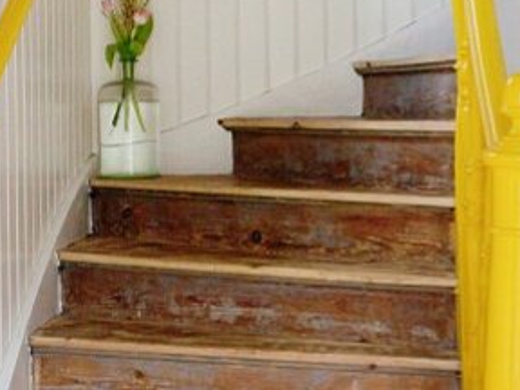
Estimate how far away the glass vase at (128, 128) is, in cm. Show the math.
Endpoints: (131, 80), (131, 178)
True size ≈ 25.4 cm
Size in the image = 178 − 80 = 98 px
Focal length ≈ 1390 px
Depth = focal length × true size ÷ size in the image = 1390 × 25.4 ÷ 98 = 360.3 cm
